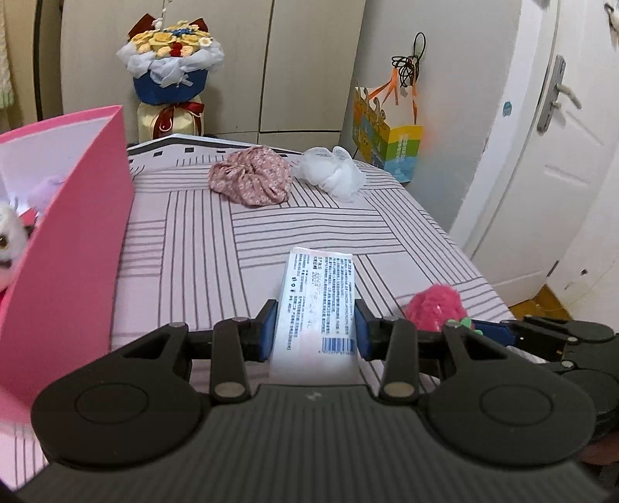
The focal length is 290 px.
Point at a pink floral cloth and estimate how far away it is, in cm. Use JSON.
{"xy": [254, 177], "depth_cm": 31.1}
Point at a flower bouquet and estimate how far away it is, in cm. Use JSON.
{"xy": [168, 62], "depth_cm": 49.5}
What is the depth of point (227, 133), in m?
0.941
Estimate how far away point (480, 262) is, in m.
0.798
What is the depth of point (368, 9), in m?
0.850
